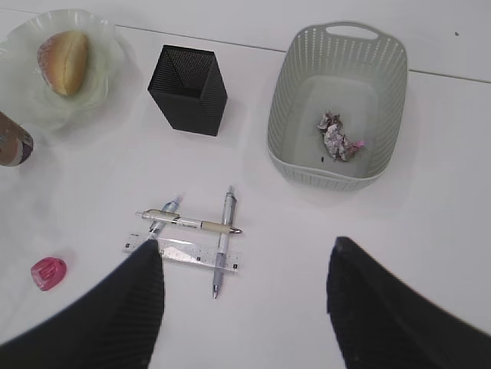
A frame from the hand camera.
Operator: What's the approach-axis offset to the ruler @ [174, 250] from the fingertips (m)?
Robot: 0.322 metres.
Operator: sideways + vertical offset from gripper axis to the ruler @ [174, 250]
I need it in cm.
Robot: Left by 8.8 centimetres; down by 23.6 centimetres.
